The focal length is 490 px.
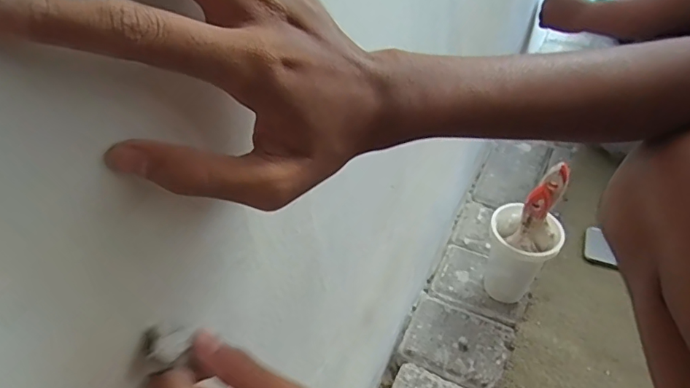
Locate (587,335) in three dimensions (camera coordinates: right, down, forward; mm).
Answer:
(327, 191, 658)

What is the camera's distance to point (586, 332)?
0.663m

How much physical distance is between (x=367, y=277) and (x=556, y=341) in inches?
12.40

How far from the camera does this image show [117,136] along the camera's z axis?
0.181m

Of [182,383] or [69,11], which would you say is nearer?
[69,11]

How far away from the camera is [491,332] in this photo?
0.665m

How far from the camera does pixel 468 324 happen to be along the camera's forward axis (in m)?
0.674

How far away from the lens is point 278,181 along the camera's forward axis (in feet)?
0.637

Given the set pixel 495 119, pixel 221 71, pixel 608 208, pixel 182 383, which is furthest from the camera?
pixel 608 208

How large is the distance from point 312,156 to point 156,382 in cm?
12.3

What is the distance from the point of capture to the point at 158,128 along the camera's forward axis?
0.649 ft

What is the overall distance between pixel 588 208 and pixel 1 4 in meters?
0.831

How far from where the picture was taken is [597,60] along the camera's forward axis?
0.271m

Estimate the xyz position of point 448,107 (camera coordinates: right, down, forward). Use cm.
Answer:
(5.1, -4.3, 24.0)

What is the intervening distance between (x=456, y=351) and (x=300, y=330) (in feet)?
1.152

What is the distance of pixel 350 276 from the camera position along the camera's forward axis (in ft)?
1.502

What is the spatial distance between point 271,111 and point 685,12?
39.09 inches

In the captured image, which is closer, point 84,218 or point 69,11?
point 69,11

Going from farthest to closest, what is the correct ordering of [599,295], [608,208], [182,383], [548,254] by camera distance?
[599,295] > [548,254] > [608,208] > [182,383]

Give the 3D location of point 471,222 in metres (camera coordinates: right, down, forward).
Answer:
(0.212, 0.047, 0.818)

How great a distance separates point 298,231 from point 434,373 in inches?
15.66

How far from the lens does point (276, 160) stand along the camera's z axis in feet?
0.642

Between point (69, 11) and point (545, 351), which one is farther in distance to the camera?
point (545, 351)
